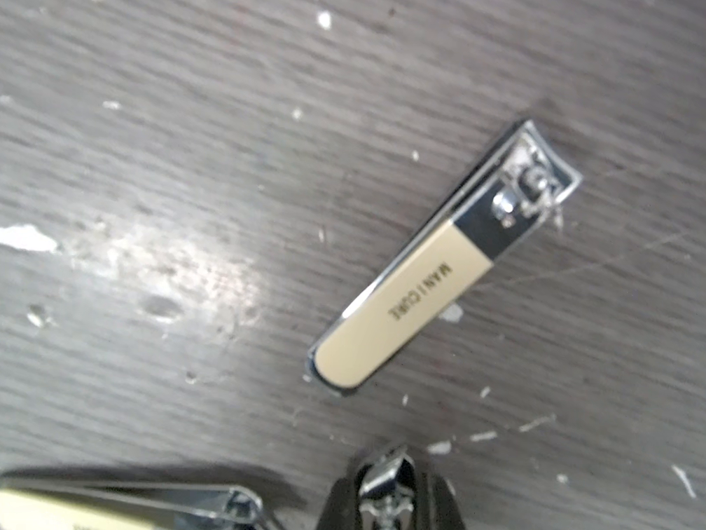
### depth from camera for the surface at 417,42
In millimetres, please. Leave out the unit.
70

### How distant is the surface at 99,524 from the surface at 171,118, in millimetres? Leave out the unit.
74

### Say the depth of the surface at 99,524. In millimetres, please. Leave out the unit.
99

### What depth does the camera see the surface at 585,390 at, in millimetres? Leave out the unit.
87

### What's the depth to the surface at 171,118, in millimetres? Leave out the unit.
78

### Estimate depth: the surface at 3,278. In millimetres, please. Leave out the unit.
90

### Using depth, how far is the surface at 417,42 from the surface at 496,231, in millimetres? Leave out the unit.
30

